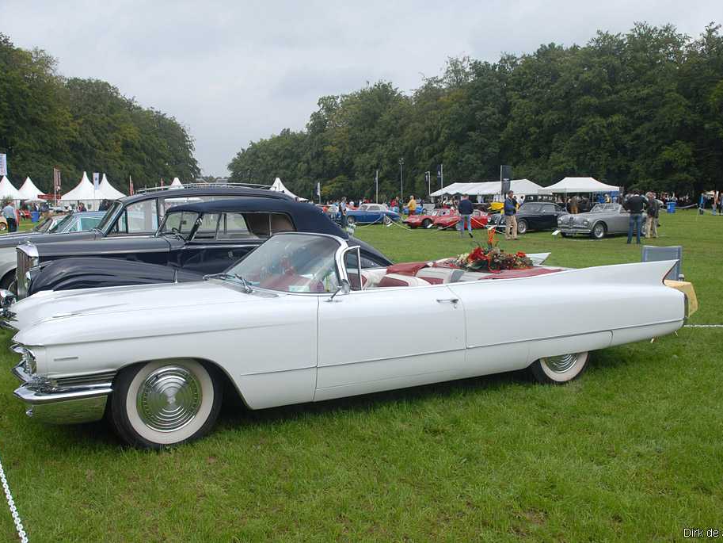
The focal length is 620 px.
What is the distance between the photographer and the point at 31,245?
23.9 ft

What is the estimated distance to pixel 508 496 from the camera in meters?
3.30

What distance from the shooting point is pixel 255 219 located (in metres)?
7.75

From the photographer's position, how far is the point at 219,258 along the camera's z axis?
749 centimetres

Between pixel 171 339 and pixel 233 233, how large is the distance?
415 cm

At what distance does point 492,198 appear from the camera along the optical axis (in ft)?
187

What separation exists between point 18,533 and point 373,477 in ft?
5.86

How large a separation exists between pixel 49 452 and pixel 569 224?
21.5 metres

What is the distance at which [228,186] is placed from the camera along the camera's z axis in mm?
9000

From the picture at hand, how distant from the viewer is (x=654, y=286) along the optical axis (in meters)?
5.46

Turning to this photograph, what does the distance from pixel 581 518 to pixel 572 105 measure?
6375cm

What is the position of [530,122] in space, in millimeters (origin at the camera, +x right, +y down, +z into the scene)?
(17425, -15324, 64571)

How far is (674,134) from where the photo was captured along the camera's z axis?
178 feet

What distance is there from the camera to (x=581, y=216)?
22689 millimetres

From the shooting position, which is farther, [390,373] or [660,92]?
[660,92]

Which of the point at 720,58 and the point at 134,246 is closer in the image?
the point at 134,246

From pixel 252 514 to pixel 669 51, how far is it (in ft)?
218

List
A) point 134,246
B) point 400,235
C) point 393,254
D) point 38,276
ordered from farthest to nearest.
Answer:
point 400,235
point 393,254
point 134,246
point 38,276

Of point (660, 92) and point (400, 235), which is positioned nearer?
point (400, 235)

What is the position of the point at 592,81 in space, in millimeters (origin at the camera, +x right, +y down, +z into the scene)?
(21640, -17800, 58877)

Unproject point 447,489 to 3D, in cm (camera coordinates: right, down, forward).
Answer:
(46, 117, 337)

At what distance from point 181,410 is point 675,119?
5784 centimetres

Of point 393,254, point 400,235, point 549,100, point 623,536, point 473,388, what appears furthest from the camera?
point 549,100
